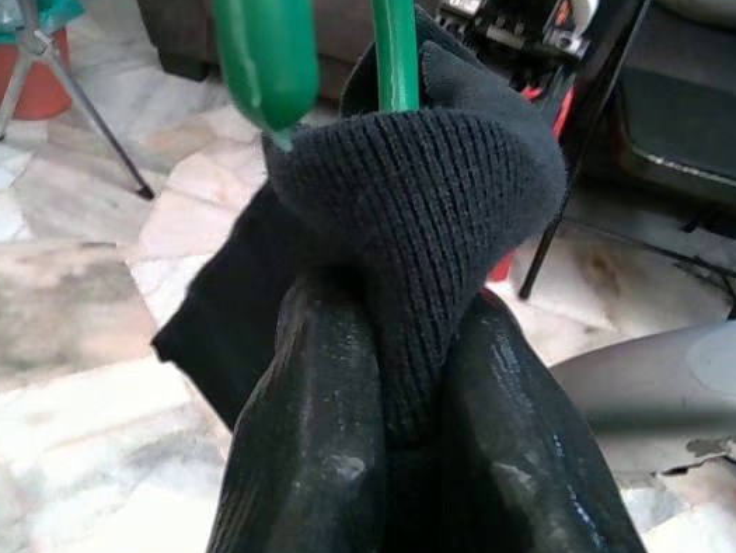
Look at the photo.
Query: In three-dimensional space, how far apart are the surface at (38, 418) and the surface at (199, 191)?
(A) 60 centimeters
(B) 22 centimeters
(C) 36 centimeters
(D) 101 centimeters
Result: (A)
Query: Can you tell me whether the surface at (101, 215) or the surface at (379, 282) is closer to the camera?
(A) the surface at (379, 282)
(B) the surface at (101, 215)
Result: (A)
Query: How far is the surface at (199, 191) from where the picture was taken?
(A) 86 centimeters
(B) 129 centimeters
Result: (B)
